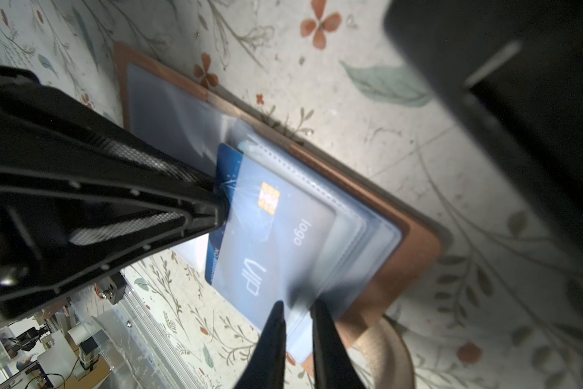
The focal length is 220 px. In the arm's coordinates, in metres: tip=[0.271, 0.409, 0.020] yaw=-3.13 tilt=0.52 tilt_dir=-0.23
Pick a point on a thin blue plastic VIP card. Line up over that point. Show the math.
Thin blue plastic VIP card: pixel (264, 249)
Going straight down, the gripper lands at: (304, 313)
Error right in the picture ≈ -0.020 m
Error up in the picture ≈ 0.025 m
Picture right, in the arm's axes = (cos(yaw), sin(yaw)) = (cos(-3.13), sin(-3.13)) = (-1.000, -0.012)
Picture up, in the arm's axes = (-sin(yaw), cos(yaw)) = (0.012, -1.000)
Move = error right * picture right + error up * picture up = -0.020 * (-1.000, -0.012) + 0.025 * (0.012, -1.000) = (0.020, -0.025) m
Goal = tip + move = (0.271, 0.409) + (0.020, -0.025) = (0.291, 0.384) m
Length of the move = sqrt(0.020^2 + (-0.025)^2) = 0.032 m
Already lined up (within 0.02 m)? 0.032 >= 0.02, so no
